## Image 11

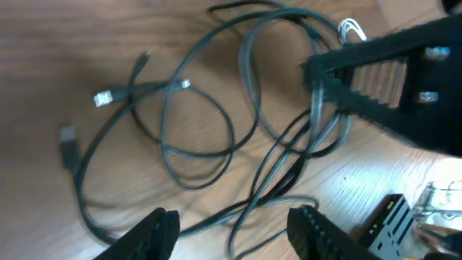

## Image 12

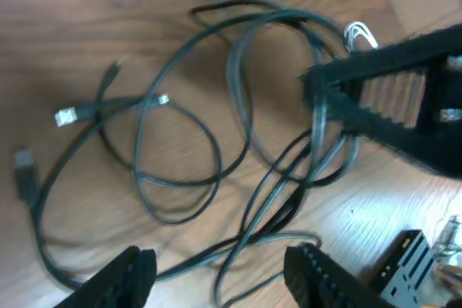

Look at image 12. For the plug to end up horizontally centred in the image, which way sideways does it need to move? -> right
